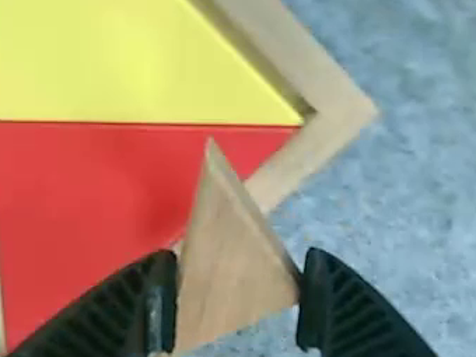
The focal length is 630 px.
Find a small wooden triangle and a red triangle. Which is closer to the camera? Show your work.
Small wooden triangle: pixel (221, 256), depth ≈ 11.5 cm
Red triangle: pixel (90, 221), depth ≈ 14.3 cm
Comparison: 11.5 < 14.3
Answer: small wooden triangle
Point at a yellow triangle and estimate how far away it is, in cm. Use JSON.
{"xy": [90, 25], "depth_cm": 12.9}
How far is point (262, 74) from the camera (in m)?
0.133
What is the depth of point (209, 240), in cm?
11.5
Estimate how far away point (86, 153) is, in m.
0.138
